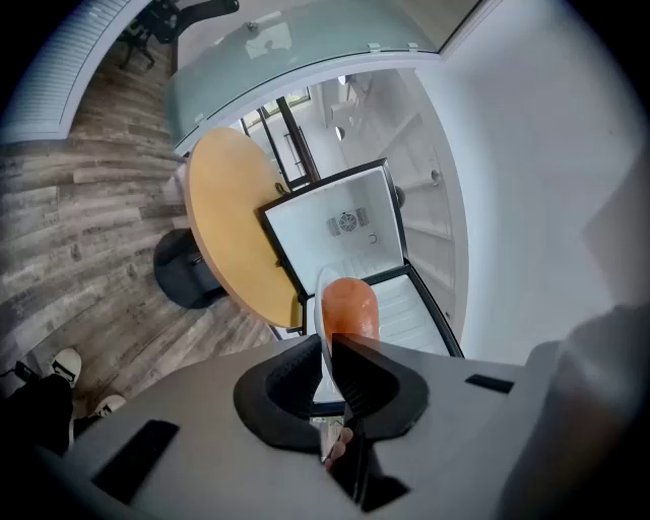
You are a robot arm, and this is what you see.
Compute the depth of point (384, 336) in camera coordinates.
40.3 cm.
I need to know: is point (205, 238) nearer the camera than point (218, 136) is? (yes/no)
Yes.
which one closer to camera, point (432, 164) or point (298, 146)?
Point (298, 146).
